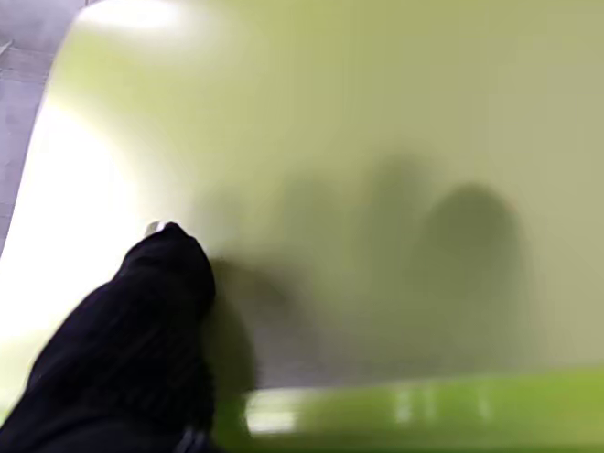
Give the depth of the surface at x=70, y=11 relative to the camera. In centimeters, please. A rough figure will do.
Around 80 cm.
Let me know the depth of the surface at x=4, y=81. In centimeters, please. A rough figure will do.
72 cm, roughly.
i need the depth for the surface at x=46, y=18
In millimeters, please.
Approximately 797 mm.
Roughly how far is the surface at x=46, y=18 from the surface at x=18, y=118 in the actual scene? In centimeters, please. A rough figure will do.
I get 22 cm.
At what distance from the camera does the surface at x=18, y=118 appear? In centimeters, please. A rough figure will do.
Around 70 cm.
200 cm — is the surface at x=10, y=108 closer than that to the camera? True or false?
True
